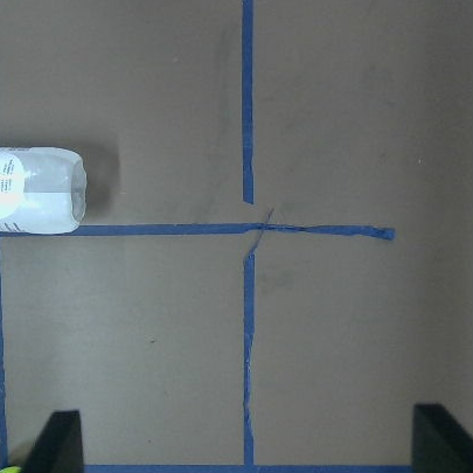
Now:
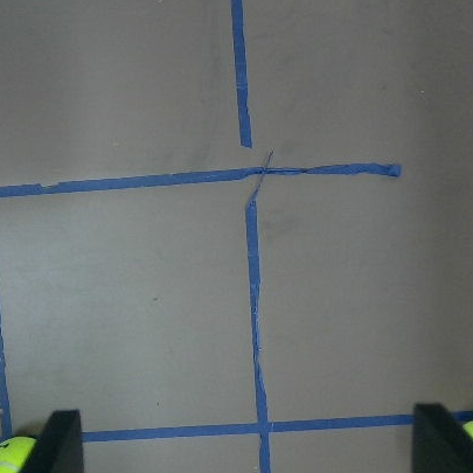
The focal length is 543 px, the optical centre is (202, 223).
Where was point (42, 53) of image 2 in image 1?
[58, 102]
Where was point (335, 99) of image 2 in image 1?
[336, 163]
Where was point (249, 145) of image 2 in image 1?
[251, 201]
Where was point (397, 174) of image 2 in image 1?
[390, 238]
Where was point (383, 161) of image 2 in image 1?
[378, 225]
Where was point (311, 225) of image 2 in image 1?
[305, 281]
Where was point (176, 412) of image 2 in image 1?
[167, 451]
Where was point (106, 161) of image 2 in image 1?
[114, 209]
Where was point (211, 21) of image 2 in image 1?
[222, 82]
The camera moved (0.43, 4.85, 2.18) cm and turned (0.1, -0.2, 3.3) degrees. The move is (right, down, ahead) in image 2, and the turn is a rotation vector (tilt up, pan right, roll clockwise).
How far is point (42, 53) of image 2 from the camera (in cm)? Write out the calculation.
Match in image 1: (58, 102)
Lens distortion: small
With the camera's turn undone = (58, 102) rotated by (-0.1, 0.2, -3.3) degrees = (53, 112)
Parallax in y = 112 − 53 = 59 px
Pixels from centre = 112 − 223 = -111 px
Depth = (focal length × move down − pixels from centre × move ahead) / parallax = (543 × 4.85 − (-111) × 2.18) / 59 = (2633.55 − (-241.98)) / 59 = 2875.53 / 59 = 48.7 cm
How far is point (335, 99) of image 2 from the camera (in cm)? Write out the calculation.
Match in image 1: (336, 163)
Lens distortion: small
With the camera's turn undone = (336, 163) rotated by (-0.1, 0.2, -3.3) degrees = (334, 156)
Parallax in y = 156 − 99 = 57 px
Pixels from centre = 156 − 223 = -67 px
Depth = (focal length × move down − pixels from centre × move ahead) / parallax = (543 × 4.85 − (-67) × 2.18) / 57 = (2633.55 − (-146.06)) / 57 = 2779.61 / 57 = 48.8 cm
